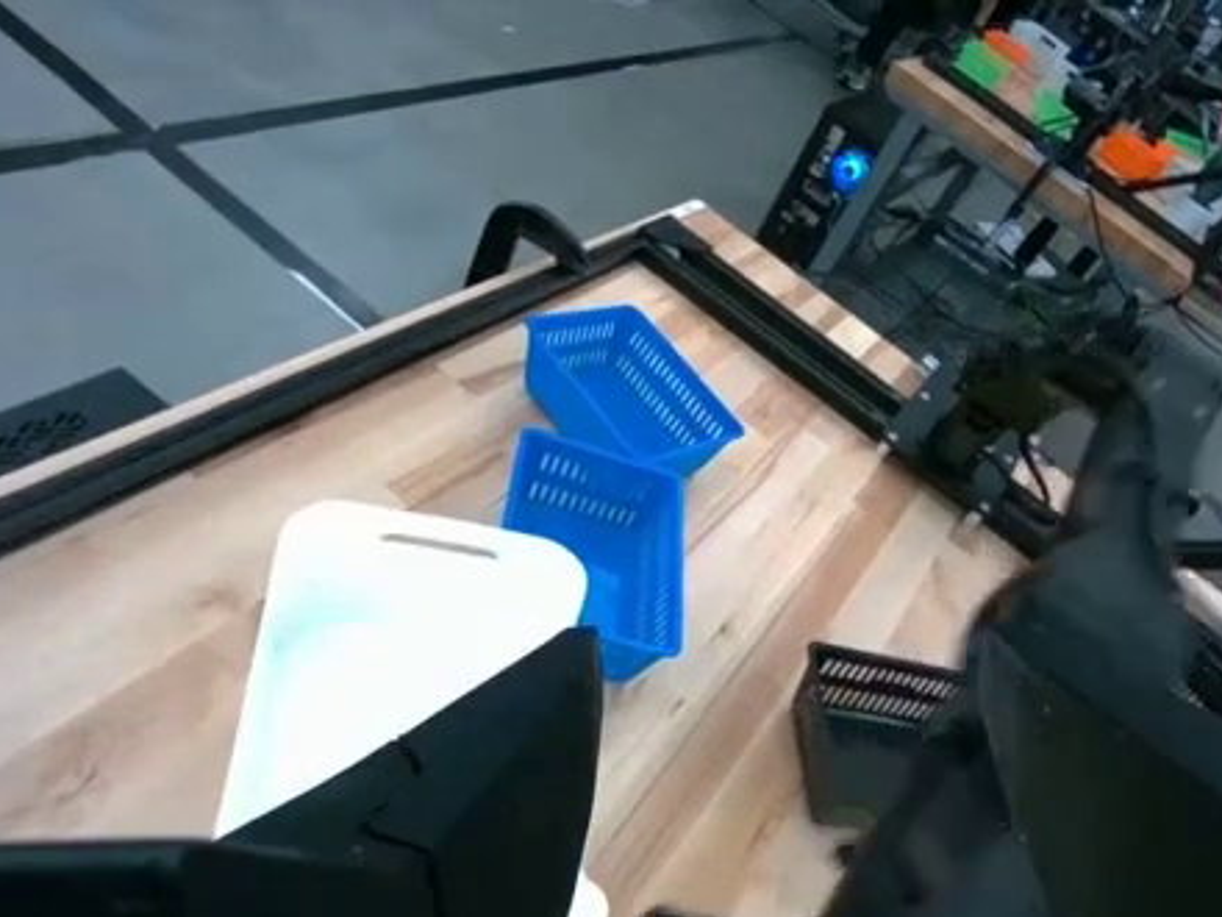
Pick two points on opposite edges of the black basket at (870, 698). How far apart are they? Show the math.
Actual span ≈ 11.6 cm
Edges: (848, 827), (886, 656)
Span in pixels = sqrt((886 - 848)^2 + (827 - 656)^2) = 175 px
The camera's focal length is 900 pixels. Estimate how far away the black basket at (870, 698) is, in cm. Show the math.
Depth = focal length * actual span / span in pixels = 900 * 11.6 / 175 = 59.7 cm
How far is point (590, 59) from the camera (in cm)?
330.6
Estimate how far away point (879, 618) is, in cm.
71.1
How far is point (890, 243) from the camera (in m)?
3.074
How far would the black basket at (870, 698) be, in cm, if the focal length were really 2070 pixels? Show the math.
Depth = focal length * actual span / span in pixels = 2070 * 11.6 / 175 = 137.2 cm
